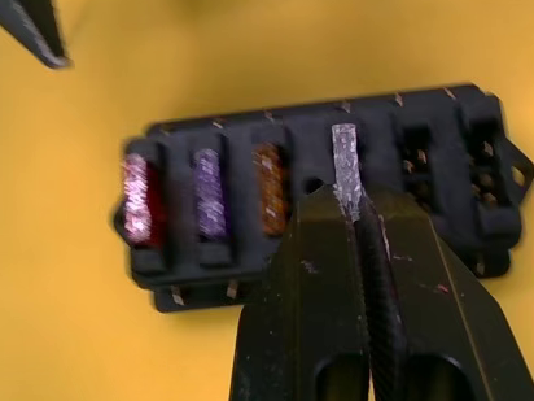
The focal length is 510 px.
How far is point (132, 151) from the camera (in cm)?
11.8
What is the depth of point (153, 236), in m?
0.111
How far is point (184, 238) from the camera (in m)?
0.115
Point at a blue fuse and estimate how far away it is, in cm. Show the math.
Position in the image: (206, 158)
Edges: (205, 149), (213, 240)
Size in the image = √((213 − 205)² + (240 − 149)²) = 91 px
True size ≈ 2.0 cm
Distance = focal length × true size / size in the image = 510 × 2.0 / 91 = 11.2 cm
